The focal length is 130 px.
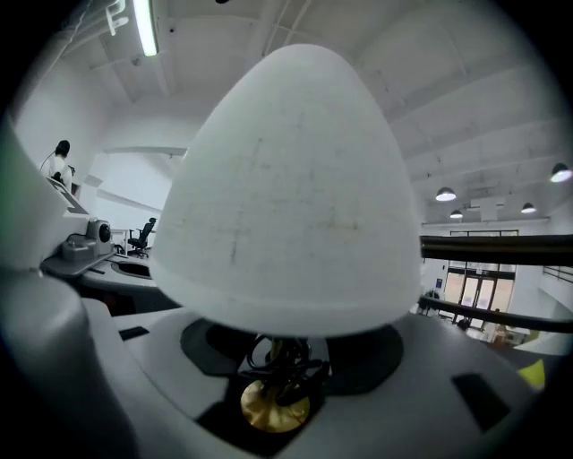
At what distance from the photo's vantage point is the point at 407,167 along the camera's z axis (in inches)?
127.57

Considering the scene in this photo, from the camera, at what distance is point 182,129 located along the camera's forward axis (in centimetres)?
168.8

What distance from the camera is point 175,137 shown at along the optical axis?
64.85 inches

